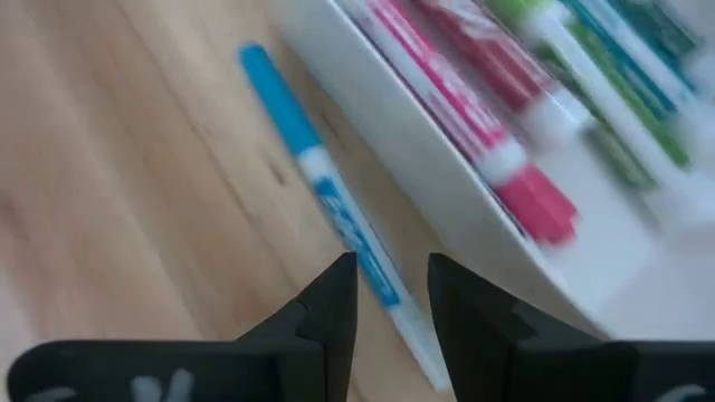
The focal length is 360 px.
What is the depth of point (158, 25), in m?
0.139
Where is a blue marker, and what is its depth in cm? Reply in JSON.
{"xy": [302, 139], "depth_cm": 12.6}
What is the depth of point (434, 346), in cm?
11.9
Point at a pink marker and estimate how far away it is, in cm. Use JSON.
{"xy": [552, 113], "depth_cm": 12.7}
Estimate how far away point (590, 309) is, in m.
0.125
